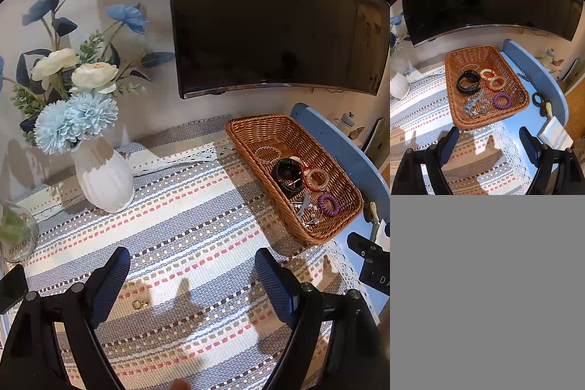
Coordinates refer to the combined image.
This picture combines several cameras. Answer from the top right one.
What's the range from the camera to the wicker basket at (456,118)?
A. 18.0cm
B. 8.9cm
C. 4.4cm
A
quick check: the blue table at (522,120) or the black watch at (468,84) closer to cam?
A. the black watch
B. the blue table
B
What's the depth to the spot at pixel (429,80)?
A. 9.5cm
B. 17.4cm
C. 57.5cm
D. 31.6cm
D
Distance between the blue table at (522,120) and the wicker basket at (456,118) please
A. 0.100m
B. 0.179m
B
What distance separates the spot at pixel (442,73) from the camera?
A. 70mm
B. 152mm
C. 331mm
C
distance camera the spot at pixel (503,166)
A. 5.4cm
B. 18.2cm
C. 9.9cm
B
